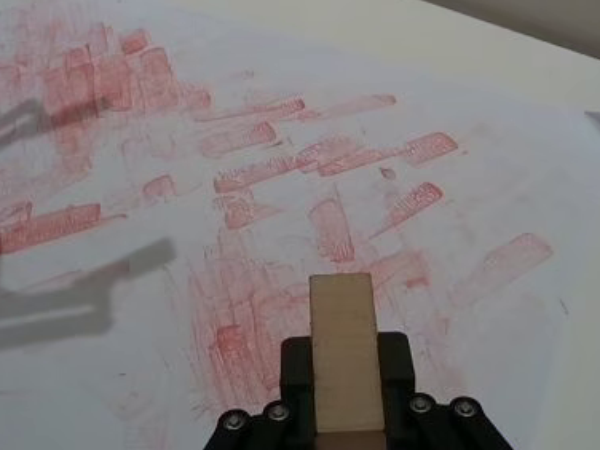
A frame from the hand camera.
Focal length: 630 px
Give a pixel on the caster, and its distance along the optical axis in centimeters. not in this picture
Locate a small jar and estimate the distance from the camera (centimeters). not in frame
